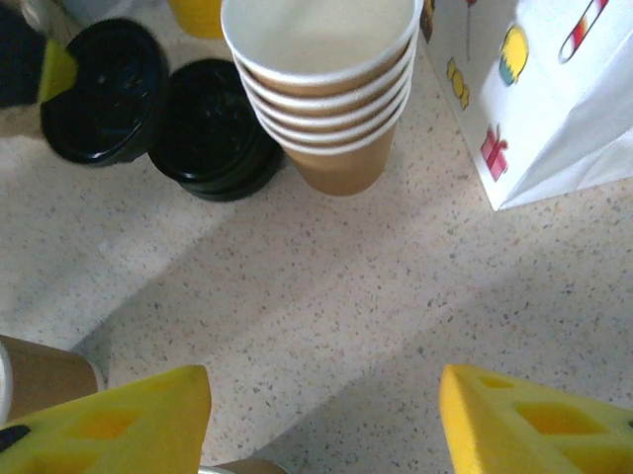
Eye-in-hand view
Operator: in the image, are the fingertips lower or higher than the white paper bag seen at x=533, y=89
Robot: lower
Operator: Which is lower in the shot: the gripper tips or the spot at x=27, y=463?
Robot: the spot at x=27, y=463
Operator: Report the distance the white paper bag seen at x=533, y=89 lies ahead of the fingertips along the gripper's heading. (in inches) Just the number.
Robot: 5.4
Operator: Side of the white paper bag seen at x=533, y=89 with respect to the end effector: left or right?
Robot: right
